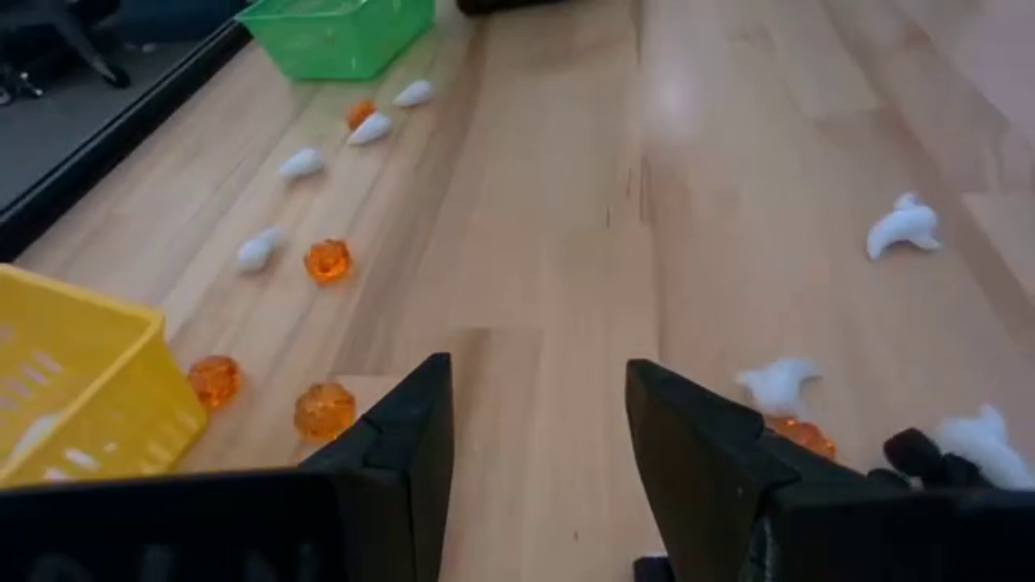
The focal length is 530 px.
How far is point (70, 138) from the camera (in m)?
2.458
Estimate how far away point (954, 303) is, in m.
0.201
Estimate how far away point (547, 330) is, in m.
0.224
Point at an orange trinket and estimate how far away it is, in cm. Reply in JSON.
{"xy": [325, 409], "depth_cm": 20.0}
